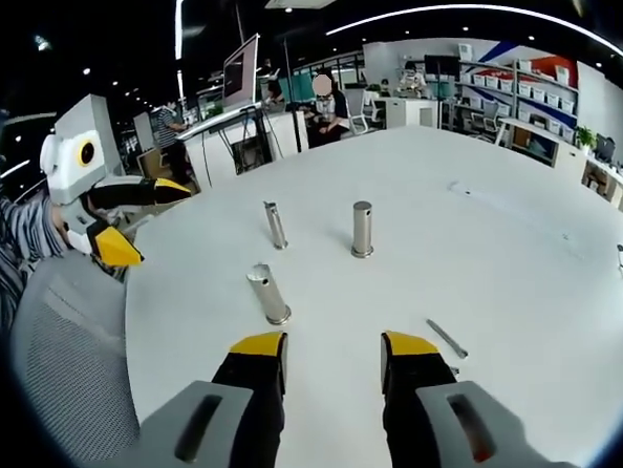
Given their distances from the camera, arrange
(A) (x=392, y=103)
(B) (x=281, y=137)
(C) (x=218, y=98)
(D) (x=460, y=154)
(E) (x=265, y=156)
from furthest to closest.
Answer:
(C) (x=218, y=98) > (A) (x=392, y=103) > (B) (x=281, y=137) > (E) (x=265, y=156) > (D) (x=460, y=154)

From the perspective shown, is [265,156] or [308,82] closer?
[265,156]

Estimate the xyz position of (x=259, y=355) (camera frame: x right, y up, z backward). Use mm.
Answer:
(-23, -52, -83)

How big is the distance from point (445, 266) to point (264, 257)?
0.726 ft

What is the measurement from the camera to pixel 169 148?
2.935 meters

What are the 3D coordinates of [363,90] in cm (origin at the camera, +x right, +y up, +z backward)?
(62.1, 177.7, -228.5)

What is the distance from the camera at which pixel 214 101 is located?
366.1cm

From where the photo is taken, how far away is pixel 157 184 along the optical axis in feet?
0.683

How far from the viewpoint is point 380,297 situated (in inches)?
8.11

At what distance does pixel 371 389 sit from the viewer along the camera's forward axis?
0.444ft

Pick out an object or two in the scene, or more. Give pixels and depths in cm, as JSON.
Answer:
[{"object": "loose cotter pin", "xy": [447, 338], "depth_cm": 15.2}]

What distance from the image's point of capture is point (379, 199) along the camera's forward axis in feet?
1.173

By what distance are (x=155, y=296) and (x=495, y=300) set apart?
0.418m

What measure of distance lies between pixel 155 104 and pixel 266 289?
5267mm

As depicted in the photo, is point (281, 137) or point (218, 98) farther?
point (218, 98)

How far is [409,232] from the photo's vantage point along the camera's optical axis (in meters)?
0.277

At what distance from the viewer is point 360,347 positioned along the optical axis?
0.167 meters

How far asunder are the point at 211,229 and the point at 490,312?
0.416m
